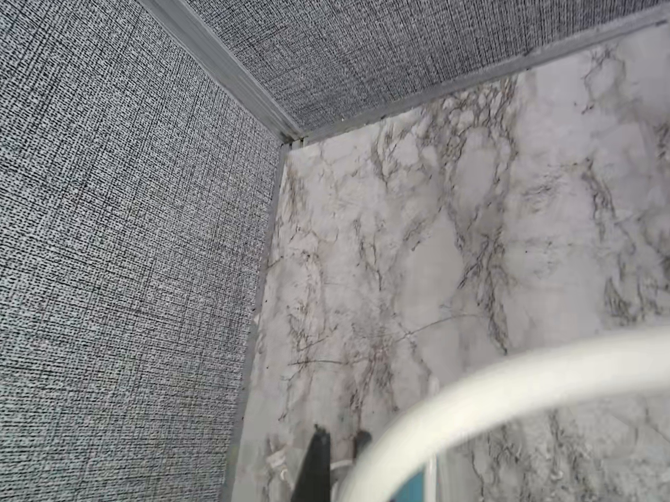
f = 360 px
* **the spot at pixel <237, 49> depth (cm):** 60
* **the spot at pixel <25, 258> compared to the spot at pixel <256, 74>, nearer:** spot at pixel <25, 258>
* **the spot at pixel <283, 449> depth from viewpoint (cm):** 49
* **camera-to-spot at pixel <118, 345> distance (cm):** 45
